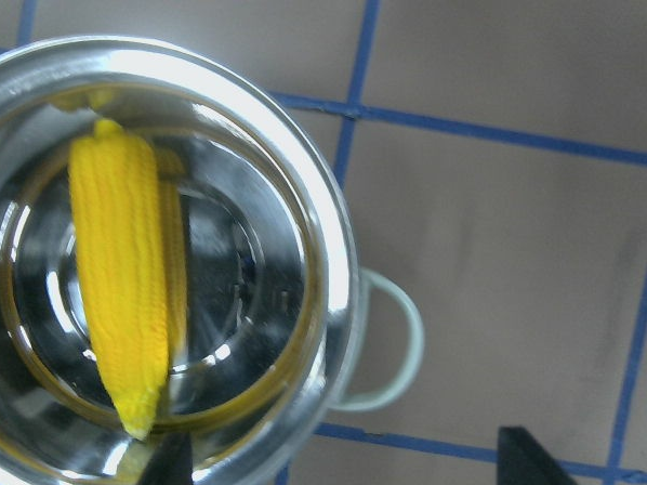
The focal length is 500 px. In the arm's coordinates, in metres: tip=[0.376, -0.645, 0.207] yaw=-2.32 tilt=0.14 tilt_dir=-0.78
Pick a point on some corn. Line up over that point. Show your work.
Corn: pixel (124, 211)
Spot straight below the gripper: (329, 385)
Offset right in the image ≈ -0.112 m
Offset up in the image ≈ 0.093 m
Image right, in the arm's axes = (cos(yaw), sin(yaw)) = (cos(-2.32), sin(-2.32)) = (-0.681, -0.732)
Image up, in the arm's axes = (-sin(yaw), cos(yaw)) = (0.732, -0.681)
Move = offset right × image right + offset up × image up = -0.112 × (-0.681, -0.732) + 0.093 × (0.732, -0.681) = (0.144, 0.019) m
Goal = tip + move = (0.376, -0.645) + (0.144, 0.019) = (0.520, -0.626) m
Length of the move = √(0.144² + 0.019²) = 0.145 m
Lined up already (within 0.02 m)? 0.145 ≥ 0.02, so no
